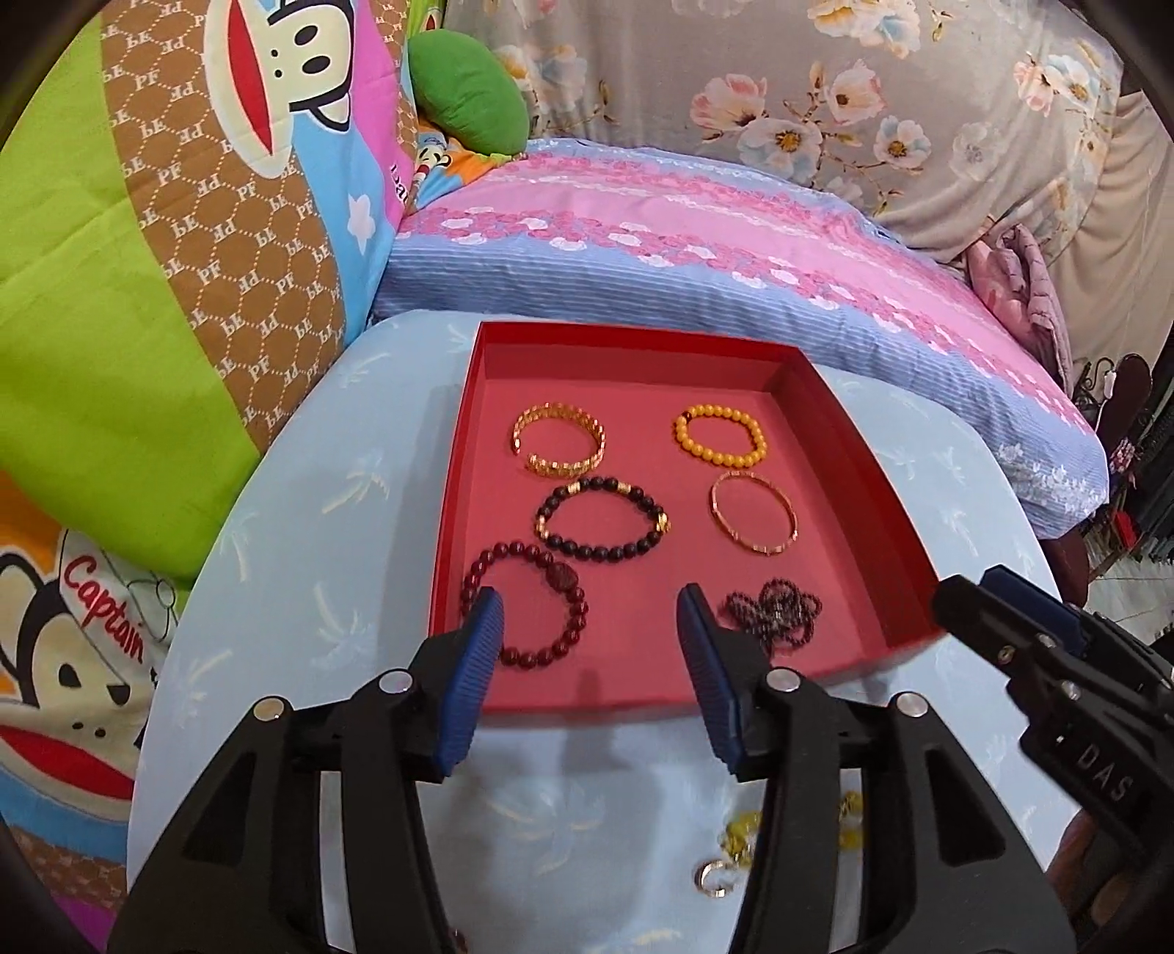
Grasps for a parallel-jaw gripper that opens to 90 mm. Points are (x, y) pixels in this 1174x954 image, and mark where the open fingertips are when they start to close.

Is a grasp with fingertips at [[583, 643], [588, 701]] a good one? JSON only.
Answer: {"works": false, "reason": "finger_hits_object"}

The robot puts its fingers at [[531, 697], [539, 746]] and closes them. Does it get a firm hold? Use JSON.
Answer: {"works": true}

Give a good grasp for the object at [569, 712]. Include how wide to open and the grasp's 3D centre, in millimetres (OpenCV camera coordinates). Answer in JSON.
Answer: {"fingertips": [[583, 689], [587, 750]], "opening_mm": 25, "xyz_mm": [-1, 93, 156]}

